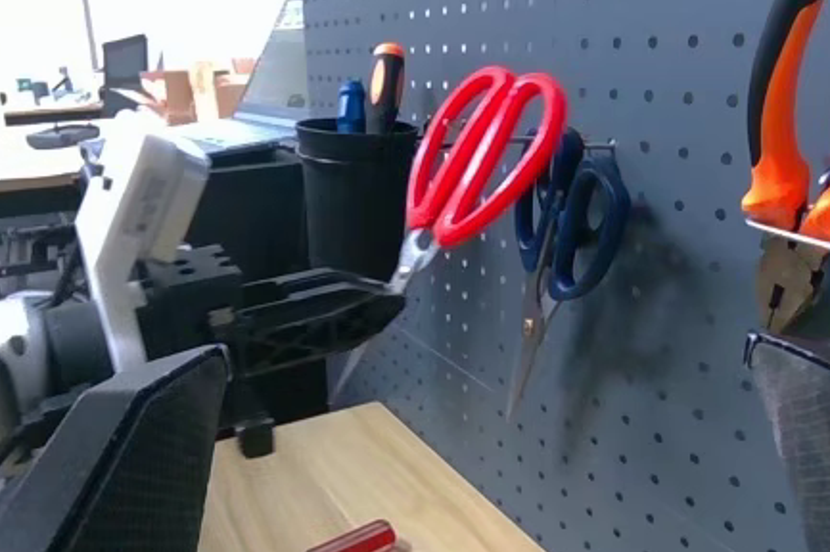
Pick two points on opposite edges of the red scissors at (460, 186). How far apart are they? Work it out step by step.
Real size ≈ 10.6 cm
Endpoints: (395, 290), (533, 73)
Apparent size = sqrt((533 - 395)^2 + (290 - 73)^2) = 257 px
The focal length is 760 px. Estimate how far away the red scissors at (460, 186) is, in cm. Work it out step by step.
Depth = focal length * real size / apparent size = 760 * 10.6 / 257 = 31.3 cm
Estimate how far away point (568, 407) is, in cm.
46.4
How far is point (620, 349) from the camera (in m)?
0.405
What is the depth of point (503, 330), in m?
0.525
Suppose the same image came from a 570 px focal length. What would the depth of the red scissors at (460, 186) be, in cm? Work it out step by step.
Depth = focal length * real size / apparent size = 570 * 10.6 / 257 = 23.5 cm
